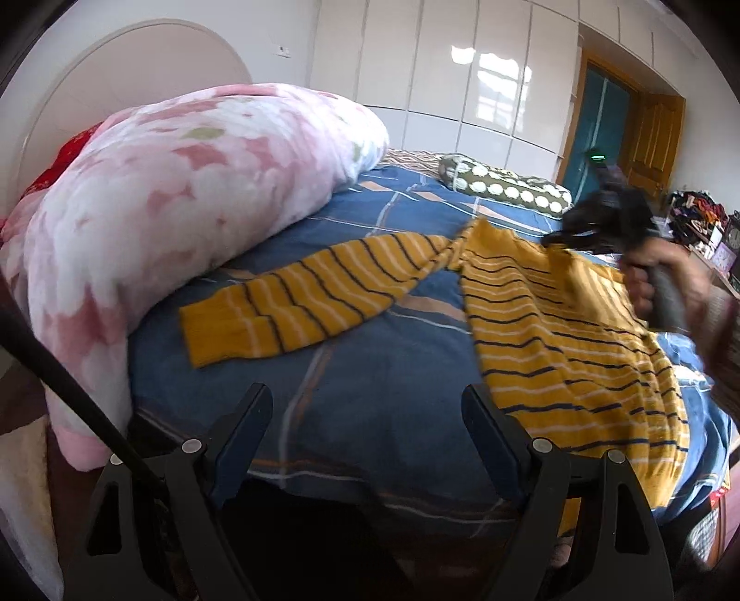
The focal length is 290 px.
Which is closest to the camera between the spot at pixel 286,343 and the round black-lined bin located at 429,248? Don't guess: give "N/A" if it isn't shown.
N/A

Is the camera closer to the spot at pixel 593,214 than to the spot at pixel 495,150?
yep

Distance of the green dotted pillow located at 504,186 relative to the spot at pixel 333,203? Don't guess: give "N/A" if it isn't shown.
It's about 492mm.

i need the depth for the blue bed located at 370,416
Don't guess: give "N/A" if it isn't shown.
I'd estimate 194mm.

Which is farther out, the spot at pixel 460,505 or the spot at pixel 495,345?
That would be the spot at pixel 495,345.

